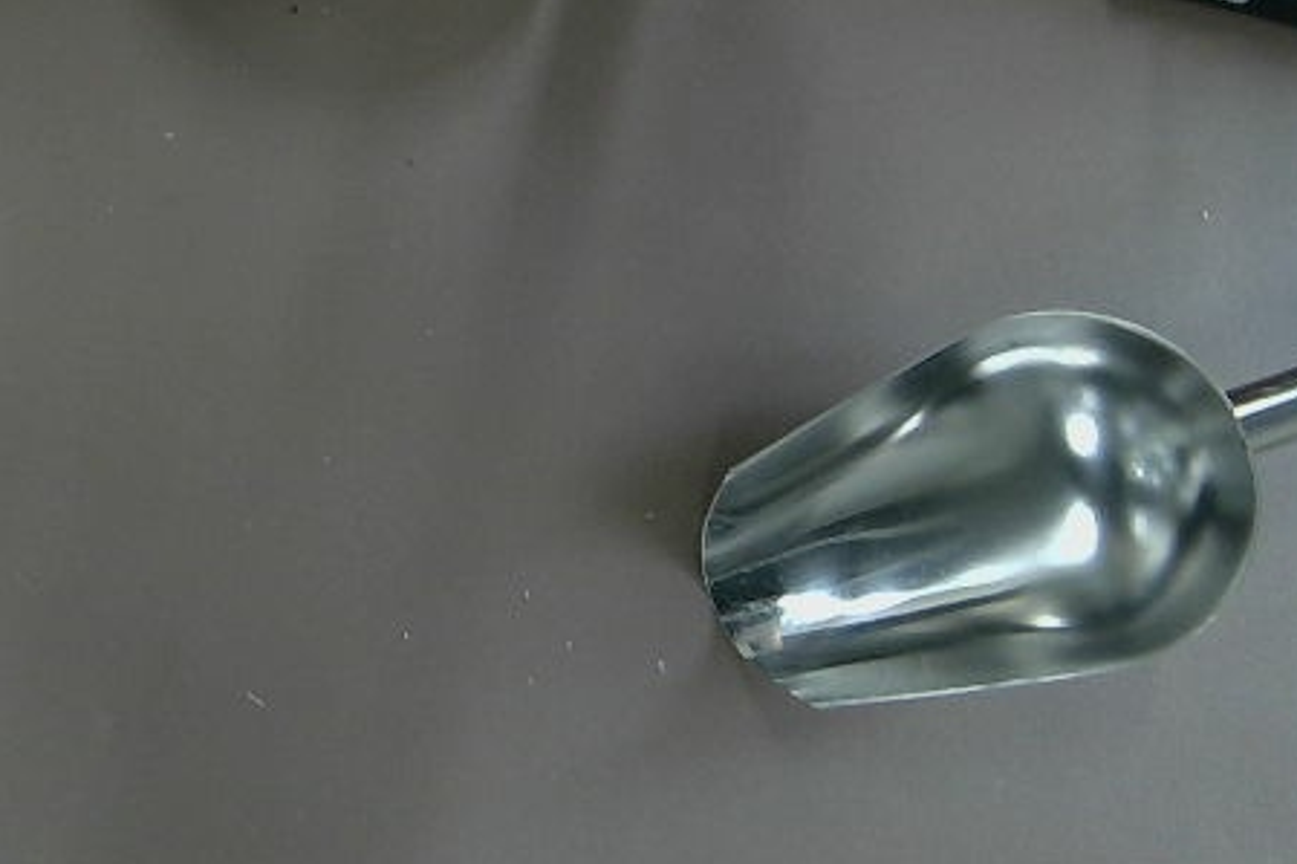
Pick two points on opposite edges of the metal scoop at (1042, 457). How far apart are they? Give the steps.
Real span ~ 9.9 cm
Edge pixels: (1024, 317), (1071, 675)
Span in pixels = sqrt((1071 - 1024)**2 + (675 - 317)**2) = 361 px
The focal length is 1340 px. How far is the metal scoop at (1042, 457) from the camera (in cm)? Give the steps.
Distance from the camera = focal length * real span / span in pixels = 1340 * 9.9 / 361 = 36.7 cm
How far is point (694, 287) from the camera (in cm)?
42.1
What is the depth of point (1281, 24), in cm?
44.4
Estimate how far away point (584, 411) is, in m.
0.41
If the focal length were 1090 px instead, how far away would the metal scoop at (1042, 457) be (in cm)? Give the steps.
Distance from the camera = focal length * real span / span in pixels = 1090 * 9.9 / 361 = 29.9 cm
